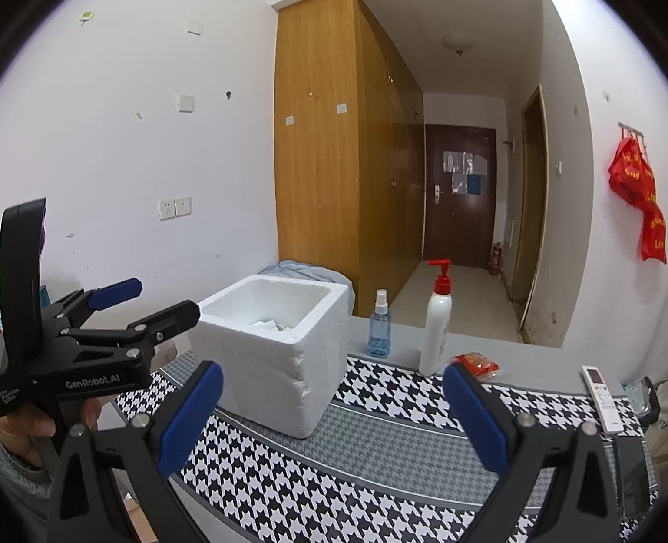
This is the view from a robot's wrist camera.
what depth is the spot at pixel <300, 491> at
0.221m

Point to a checked cloth.
<375, 460>

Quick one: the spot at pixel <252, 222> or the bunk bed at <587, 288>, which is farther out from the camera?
I can't see the bunk bed here.

